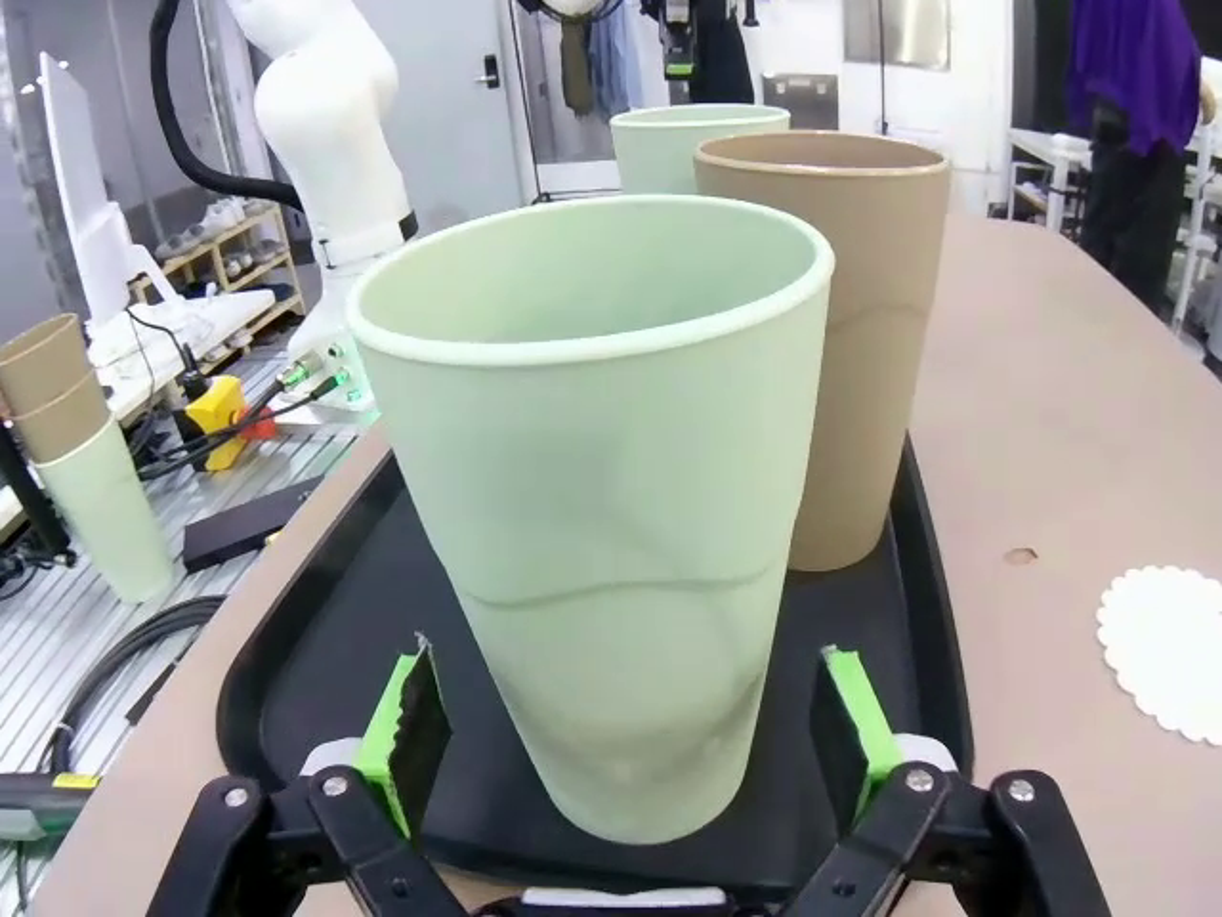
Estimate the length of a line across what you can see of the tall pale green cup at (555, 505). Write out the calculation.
True size: about 6.8 cm
Edge pixels: (409, 487), (790, 536)
Apparent size = sqrt((790 - 409)^2 + (536 - 487)^2) = 384 px
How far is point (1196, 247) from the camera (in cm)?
189.6
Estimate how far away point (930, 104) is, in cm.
320.5
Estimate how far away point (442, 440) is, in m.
0.10
